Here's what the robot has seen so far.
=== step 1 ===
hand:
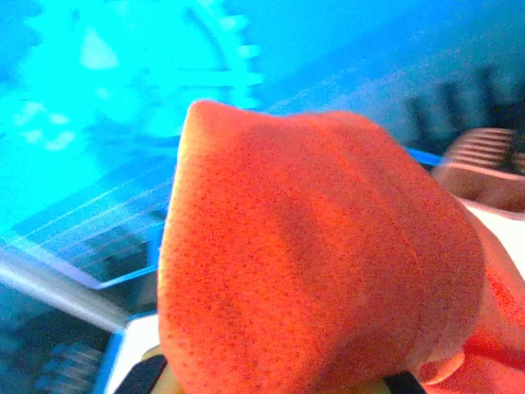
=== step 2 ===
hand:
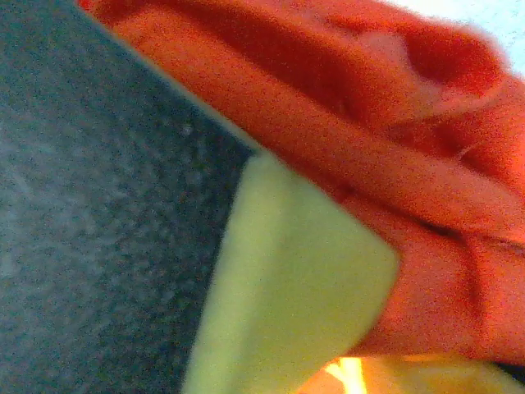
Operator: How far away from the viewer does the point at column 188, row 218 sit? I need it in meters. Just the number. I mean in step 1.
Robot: 0.070
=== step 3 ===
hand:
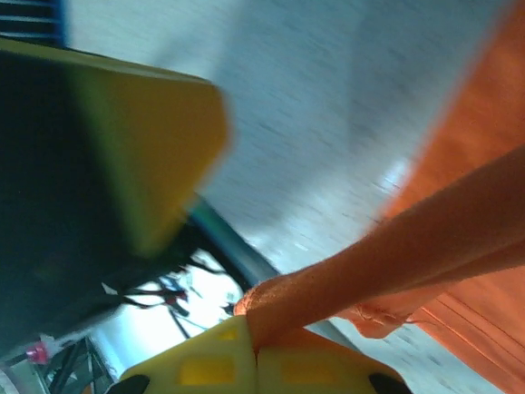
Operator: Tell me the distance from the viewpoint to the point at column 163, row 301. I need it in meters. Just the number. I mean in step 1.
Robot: 0.062
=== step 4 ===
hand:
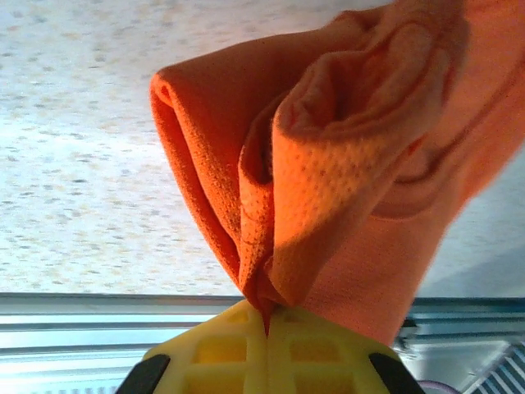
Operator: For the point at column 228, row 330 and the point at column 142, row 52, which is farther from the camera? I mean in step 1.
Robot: point at column 142, row 52
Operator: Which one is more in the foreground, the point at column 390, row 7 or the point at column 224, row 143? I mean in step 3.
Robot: point at column 224, row 143
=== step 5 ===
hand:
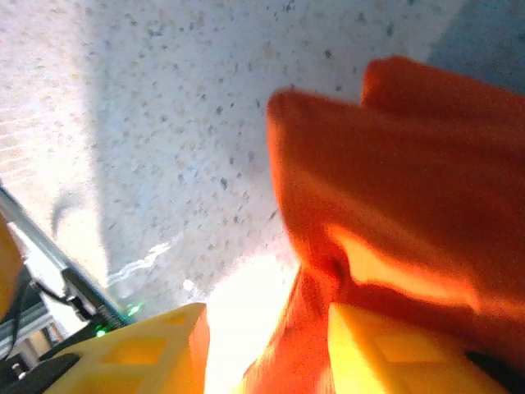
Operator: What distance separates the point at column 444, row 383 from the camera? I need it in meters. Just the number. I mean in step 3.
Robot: 0.176
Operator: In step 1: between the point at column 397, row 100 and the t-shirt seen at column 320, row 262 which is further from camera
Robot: point at column 397, row 100
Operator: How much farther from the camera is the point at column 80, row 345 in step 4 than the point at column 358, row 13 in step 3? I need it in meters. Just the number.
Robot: 0.107
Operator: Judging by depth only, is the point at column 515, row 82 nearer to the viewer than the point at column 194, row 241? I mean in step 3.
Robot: yes
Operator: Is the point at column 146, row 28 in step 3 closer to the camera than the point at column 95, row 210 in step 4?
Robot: no
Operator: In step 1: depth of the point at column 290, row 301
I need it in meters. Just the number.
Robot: 0.065
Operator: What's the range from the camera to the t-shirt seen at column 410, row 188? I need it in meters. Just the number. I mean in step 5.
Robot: 0.059
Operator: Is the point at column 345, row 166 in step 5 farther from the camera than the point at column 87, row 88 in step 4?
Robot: no
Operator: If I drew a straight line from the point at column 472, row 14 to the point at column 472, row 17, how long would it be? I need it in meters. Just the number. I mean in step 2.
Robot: 0.005
